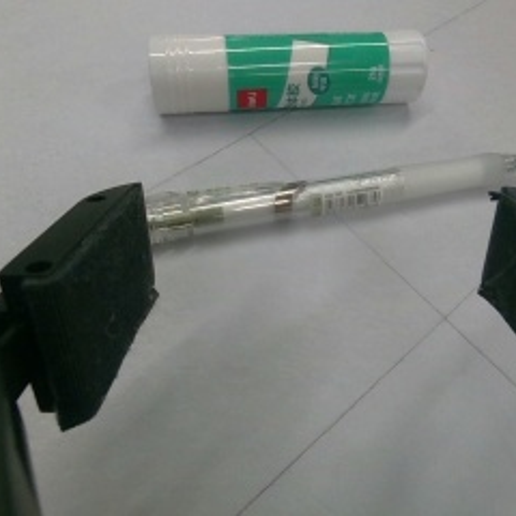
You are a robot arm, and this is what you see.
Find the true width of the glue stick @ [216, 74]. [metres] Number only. 0.024
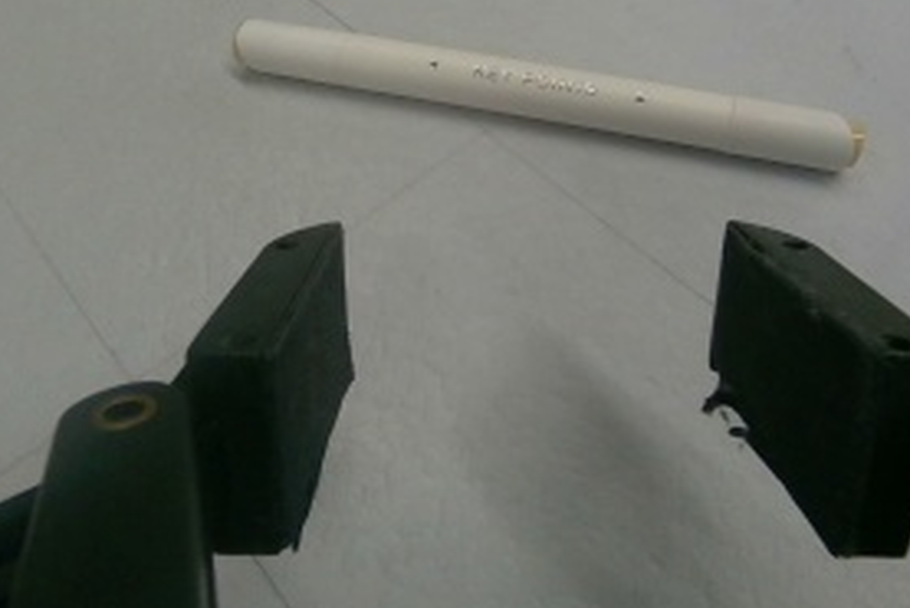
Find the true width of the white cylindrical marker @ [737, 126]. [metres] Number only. 0.013
